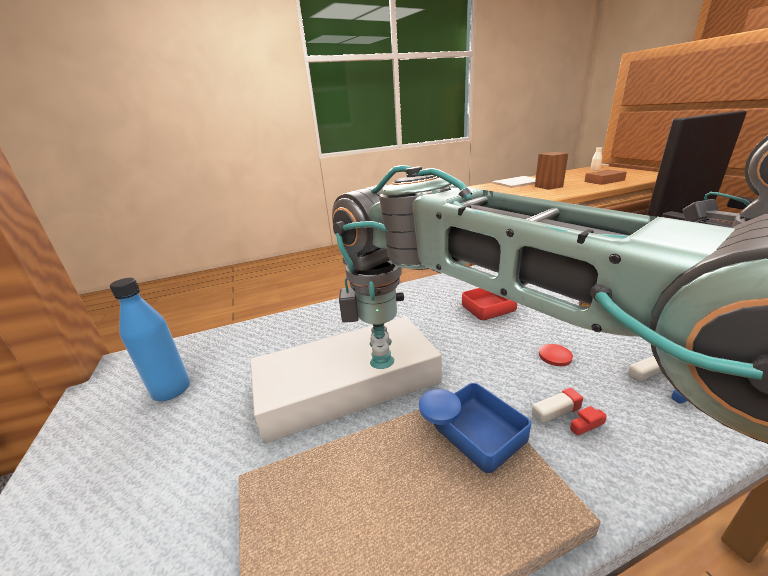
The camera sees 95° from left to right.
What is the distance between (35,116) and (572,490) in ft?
13.118

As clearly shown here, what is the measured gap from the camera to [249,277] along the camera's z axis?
3.345 metres

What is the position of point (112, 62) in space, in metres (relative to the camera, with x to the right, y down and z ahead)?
(-2.114, -1.756, 2.720)

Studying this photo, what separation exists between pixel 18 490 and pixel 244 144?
3.320m

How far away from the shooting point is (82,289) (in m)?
3.256

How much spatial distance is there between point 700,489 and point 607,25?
5258 mm

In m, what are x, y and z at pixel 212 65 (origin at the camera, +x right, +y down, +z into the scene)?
(-1.448, -1.878, 2.949)

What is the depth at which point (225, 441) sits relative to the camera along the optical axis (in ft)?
1.730

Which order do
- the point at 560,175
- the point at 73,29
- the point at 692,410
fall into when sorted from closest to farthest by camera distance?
the point at 692,410
the point at 560,175
the point at 73,29

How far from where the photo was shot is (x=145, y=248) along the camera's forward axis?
130.30 inches

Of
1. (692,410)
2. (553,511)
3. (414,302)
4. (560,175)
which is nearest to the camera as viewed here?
(553,511)

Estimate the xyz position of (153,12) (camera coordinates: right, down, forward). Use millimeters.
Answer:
(-1776, -2123, 2692)

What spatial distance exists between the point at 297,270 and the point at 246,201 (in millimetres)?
864

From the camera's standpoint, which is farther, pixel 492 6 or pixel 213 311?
pixel 492 6

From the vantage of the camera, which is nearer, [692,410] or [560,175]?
[692,410]

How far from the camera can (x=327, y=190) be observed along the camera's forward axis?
371.2cm

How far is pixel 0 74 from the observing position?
2532 millimetres

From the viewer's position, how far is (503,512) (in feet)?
1.248

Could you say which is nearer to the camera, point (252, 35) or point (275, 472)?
point (275, 472)

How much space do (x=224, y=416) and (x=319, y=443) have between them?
0.179 m

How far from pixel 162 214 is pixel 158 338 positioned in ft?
10.688

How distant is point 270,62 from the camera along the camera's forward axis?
121.54 inches

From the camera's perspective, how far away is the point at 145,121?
2.936 meters
